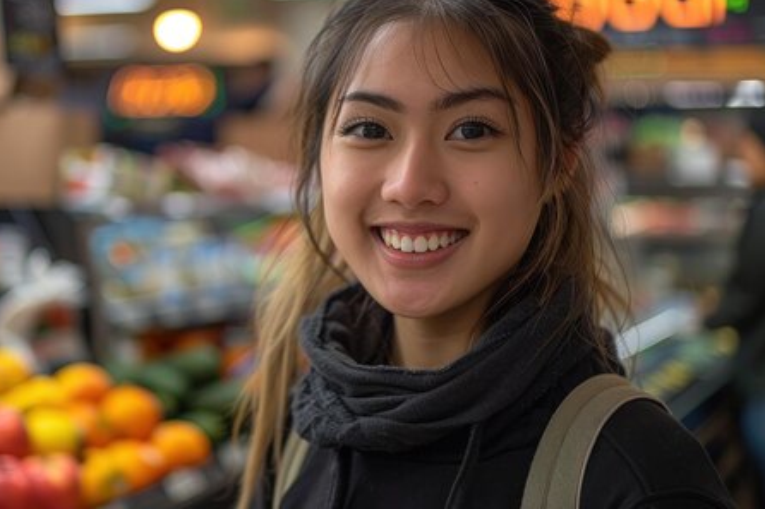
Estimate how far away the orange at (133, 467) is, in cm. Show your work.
Endpoints: (116, 441), (147, 486)
Real size ≈ 15.4 cm
Apparent size = √((147 − 116)² + (486 − 441)²) = 55 px
Focal length ≈ 1190 px
Depth = focal length × real size / apparent size = 1190 × 15.4 / 55 = 333.2 cm
